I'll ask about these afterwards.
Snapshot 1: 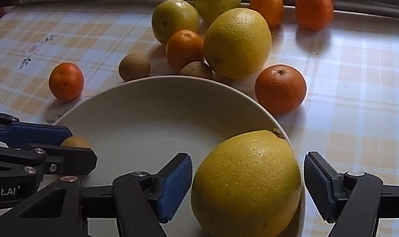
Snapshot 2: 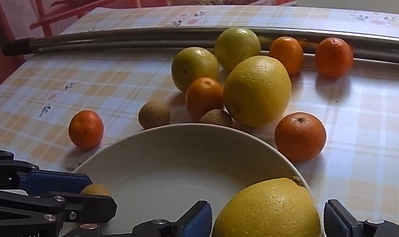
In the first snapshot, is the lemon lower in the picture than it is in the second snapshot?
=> no
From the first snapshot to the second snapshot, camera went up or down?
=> up
